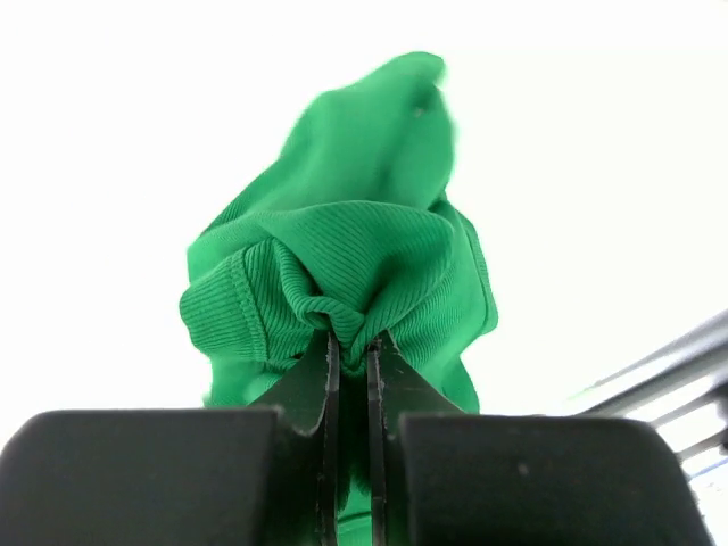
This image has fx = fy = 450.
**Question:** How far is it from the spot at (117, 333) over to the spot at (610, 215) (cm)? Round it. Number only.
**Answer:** 39

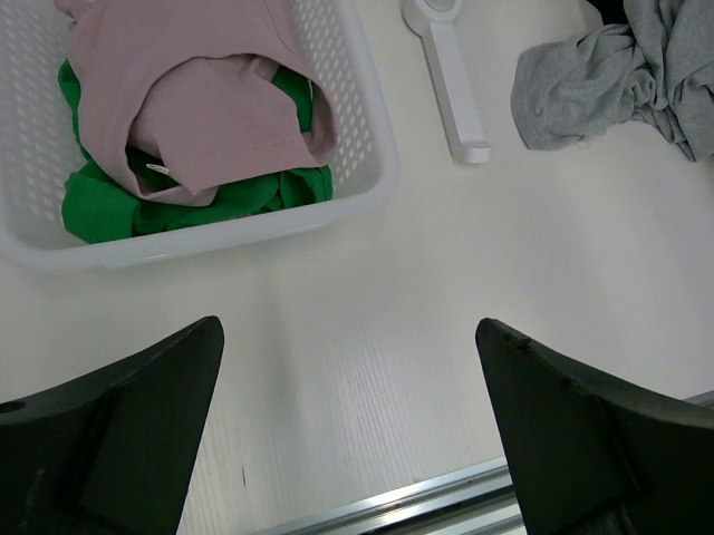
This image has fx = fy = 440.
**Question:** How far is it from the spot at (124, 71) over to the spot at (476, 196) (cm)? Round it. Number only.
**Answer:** 32

